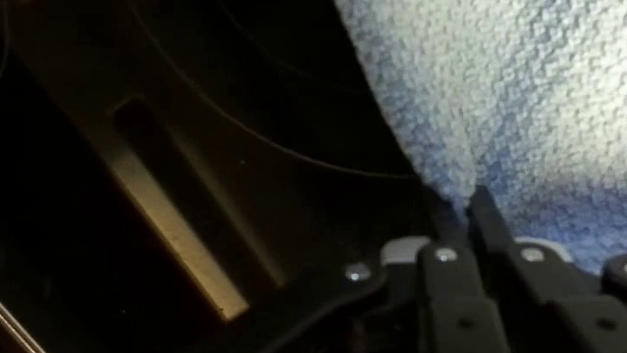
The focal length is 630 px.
Query: please estimate depth for the surface at (106,66)
Report lengths in centimetres. Answer in a sentence.
Result: It's roughly 55.2 cm from the lens.
Query: Depth-wise, which is further back, the surface at (41,79) or the surface at (482,308)? Answer in a sentence.
Result: It's the surface at (41,79).
Query: Compared with the surface at (415,72), is the surface at (438,287) closer to the camera? Write 1 for yes and 0 for no.
Result: 1
Query: Say the depth of the surface at (373,10). Report lengths in centimetres. Answer in a sentence.
Result: I'd say 16.5 cm.
Query: Depth to the surface at (420,65), please. Report lengths in centimetres. Answer in a sentence.
Result: It's roughly 16.6 cm from the lens.
Query: I want to know how far the surface at (106,66) is from the surface at (41,79). Report lengths in centimetres. Tell me briefly.
Result: ~6.7 cm
